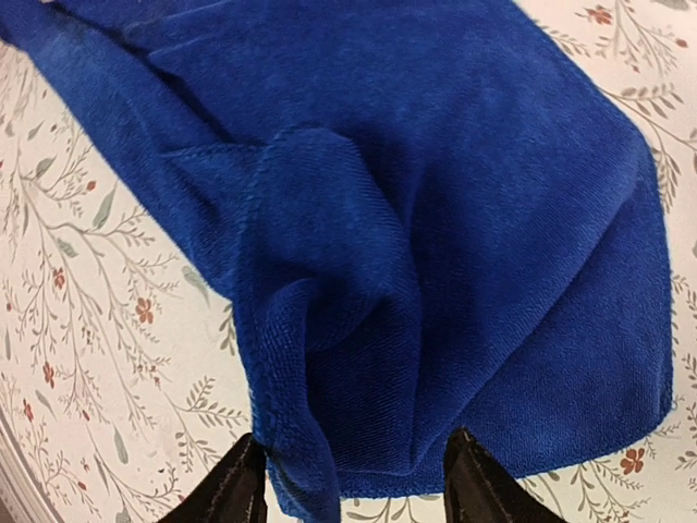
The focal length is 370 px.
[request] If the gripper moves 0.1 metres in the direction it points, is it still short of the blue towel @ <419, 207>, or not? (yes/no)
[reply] No
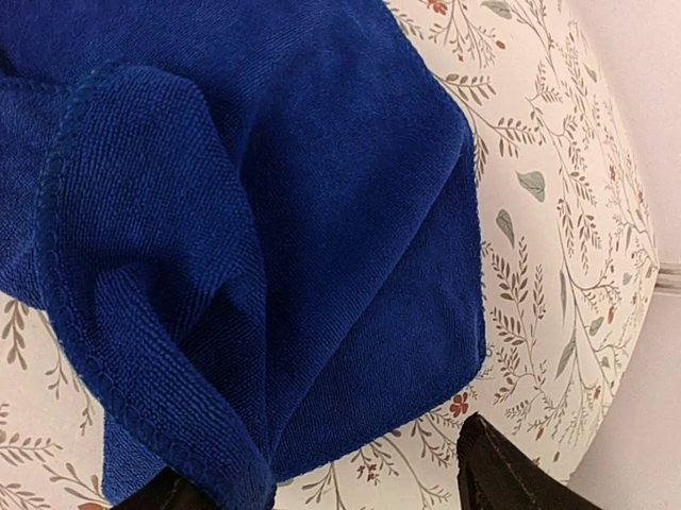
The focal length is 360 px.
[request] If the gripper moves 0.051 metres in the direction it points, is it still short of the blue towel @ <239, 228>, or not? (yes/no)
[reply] No
